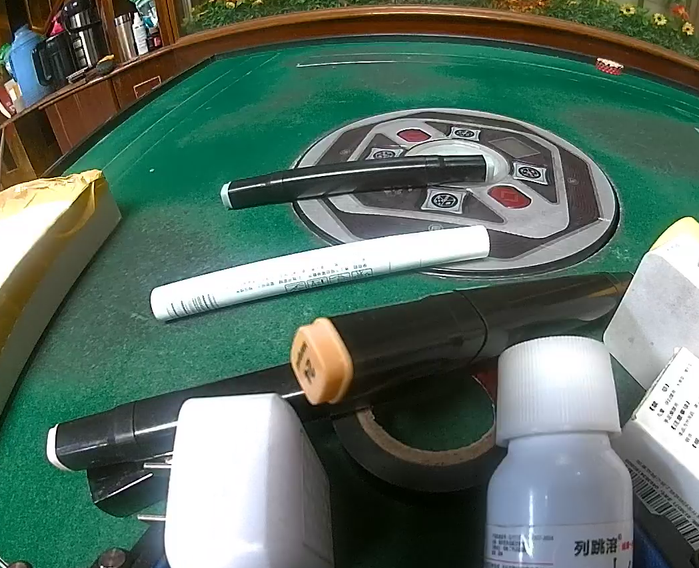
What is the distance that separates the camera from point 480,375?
0.126m

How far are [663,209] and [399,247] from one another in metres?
0.171

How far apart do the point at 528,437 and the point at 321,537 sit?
0.051 metres

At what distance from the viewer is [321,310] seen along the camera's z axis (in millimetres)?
159

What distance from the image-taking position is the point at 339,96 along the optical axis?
342 millimetres

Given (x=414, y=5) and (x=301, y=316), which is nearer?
(x=301, y=316)

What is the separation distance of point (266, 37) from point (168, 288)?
48.04 inches

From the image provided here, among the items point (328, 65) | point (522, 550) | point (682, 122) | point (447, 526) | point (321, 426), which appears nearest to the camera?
point (522, 550)

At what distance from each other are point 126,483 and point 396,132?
0.253m

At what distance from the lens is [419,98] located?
32.2cm

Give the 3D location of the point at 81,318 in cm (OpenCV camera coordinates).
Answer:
(-13.7, 1.1, 17.8)

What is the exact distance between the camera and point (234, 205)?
0.217 metres

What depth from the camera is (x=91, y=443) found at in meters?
0.093

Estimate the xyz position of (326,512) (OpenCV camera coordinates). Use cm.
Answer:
(-0.7, 5.7, 9.4)

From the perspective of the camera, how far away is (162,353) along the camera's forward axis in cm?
15.3

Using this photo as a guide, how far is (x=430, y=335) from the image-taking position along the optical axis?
9.3 cm

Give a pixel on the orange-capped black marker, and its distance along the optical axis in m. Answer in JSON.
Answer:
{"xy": [417, 345], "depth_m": 0.091}

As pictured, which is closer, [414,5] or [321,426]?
[321,426]
